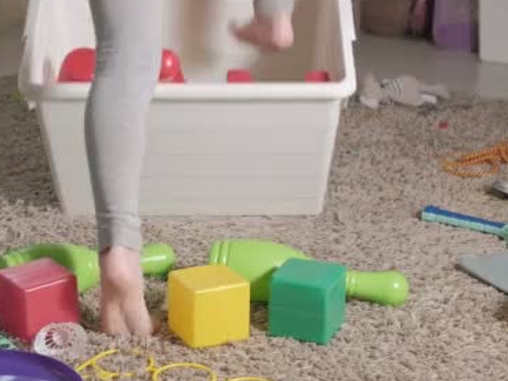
Side to side, the width of the green toy in background at pixel (x=278, y=254) is about 0.2 feet.
The longest measurement of the green toy in background at pixel (x=278, y=254) is around 0.7 feet.
From where the picture was taken, the yellow toy block at pixel (x=209, y=305) is about 5.2 feet away.
